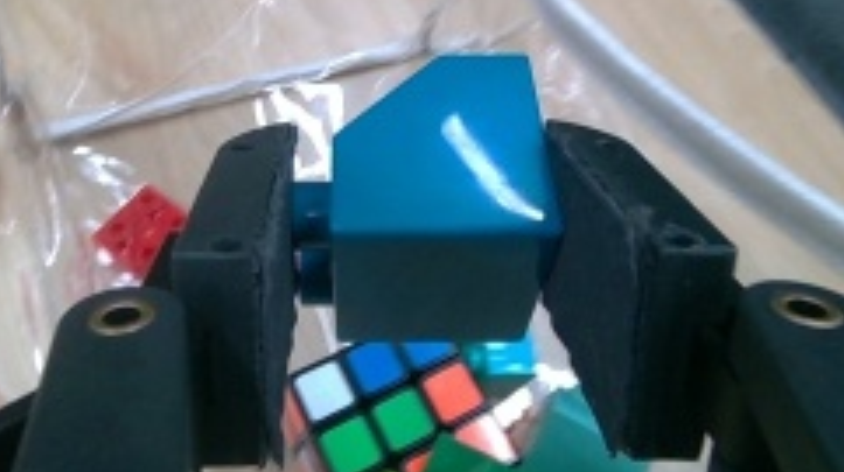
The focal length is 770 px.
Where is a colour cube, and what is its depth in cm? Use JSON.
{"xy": [376, 407], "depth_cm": 23.4}
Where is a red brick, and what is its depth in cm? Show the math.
Position in the image: (138, 229)
Opposite edges: (117, 257), (167, 198)
Apparent span = sqrt((167 - 117)^2 + (257 - 198)^2) = 77 px
Actual span ≈ 2.9 cm
Distance = focal length * actual span / apparent span = 770 * 2.9 / 77 = 29.0 cm
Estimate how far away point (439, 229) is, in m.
0.085
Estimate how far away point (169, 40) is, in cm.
37.0
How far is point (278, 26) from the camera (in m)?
0.384
